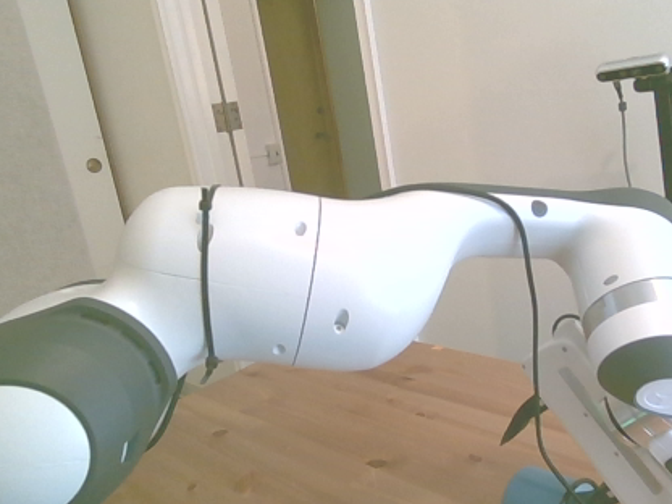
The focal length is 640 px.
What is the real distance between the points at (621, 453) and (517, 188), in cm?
27.7
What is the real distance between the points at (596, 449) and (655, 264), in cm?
22.9
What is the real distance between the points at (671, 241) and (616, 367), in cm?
11.0
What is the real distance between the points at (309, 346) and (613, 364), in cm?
21.2
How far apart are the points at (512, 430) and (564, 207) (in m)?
0.29
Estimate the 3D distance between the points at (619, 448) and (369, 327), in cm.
33.7
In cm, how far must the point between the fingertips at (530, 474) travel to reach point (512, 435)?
5.1
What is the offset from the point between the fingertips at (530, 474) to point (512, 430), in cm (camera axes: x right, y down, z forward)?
-2.1, -5.1, -1.3
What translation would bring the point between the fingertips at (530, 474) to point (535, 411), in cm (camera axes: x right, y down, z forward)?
-0.2, -7.9, -4.2
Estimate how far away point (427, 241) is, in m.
0.40
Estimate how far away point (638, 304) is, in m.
0.45
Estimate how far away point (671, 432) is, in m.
0.53
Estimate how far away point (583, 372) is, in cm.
59.5
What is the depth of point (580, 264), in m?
0.50
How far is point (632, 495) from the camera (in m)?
0.59
